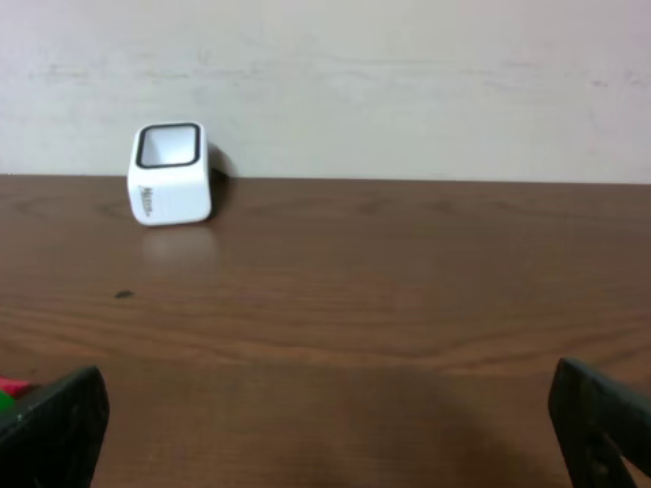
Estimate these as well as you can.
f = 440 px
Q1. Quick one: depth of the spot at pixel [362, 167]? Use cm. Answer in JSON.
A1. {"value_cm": 61}

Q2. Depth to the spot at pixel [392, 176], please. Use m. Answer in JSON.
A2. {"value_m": 0.61}

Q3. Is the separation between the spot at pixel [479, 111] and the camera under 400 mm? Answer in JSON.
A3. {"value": false}

